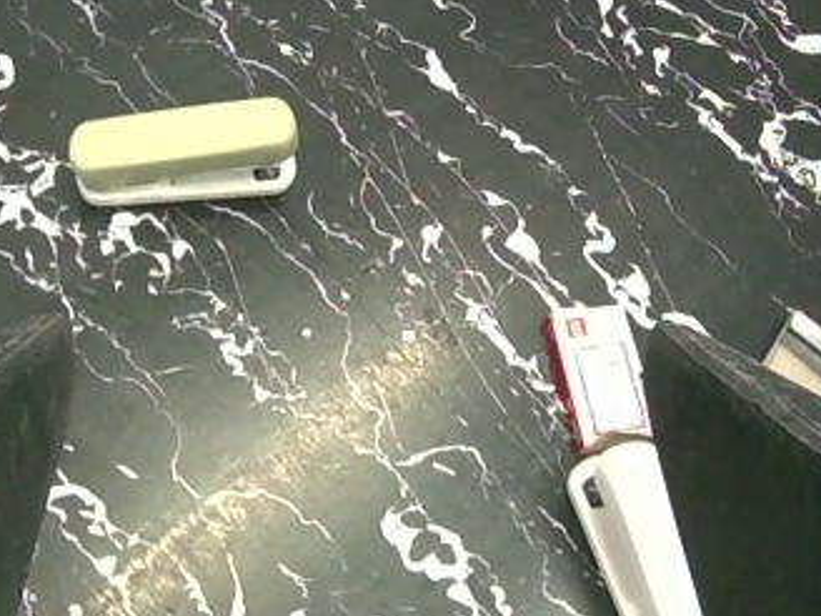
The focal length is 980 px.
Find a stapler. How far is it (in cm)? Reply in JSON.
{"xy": [219, 151], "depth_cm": 44.9}
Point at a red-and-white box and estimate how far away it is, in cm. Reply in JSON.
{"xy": [596, 366], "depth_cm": 46.9}
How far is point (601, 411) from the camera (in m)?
0.460
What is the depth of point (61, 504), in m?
0.414
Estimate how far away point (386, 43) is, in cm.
54.8
